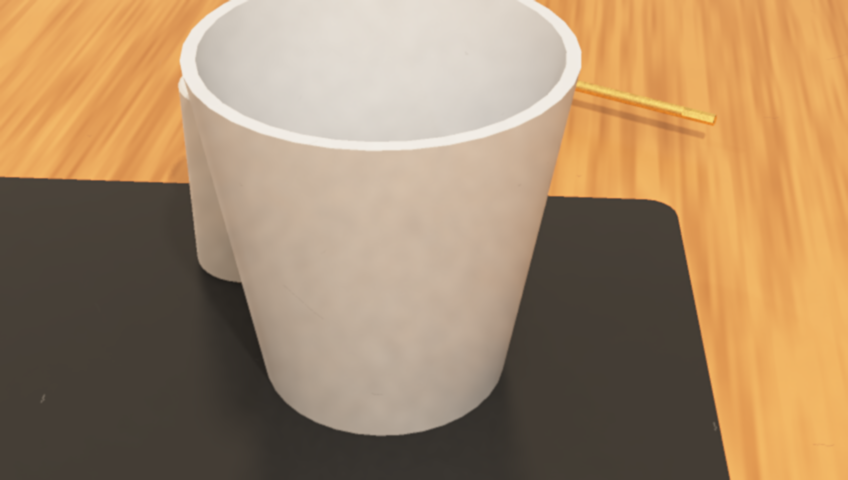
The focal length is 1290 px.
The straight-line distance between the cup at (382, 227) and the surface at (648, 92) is 204 millimetres.
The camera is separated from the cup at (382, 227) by 247 millimetres.
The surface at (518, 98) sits 294 millimetres from the camera.
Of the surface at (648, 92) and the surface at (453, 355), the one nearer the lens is the surface at (453, 355).
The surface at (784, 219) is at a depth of 366 millimetres.
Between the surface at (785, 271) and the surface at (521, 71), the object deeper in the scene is the surface at (785, 271).
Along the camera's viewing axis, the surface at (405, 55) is 308 millimetres out.
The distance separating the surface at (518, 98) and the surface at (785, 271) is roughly 100 millimetres.
